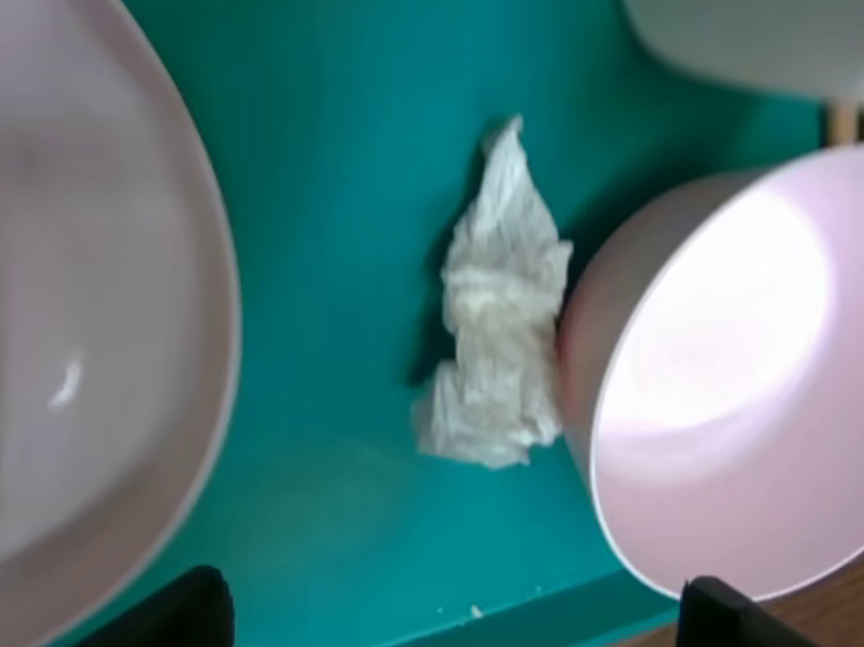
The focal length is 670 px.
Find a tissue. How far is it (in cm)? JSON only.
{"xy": [485, 409], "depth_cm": 16.3}
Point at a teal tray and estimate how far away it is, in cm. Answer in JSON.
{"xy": [366, 537], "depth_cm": 19.6}
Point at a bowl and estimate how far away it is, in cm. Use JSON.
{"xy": [785, 321], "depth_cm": 20.1}
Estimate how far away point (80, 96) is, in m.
0.125
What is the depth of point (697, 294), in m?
0.189
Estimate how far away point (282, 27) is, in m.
0.141
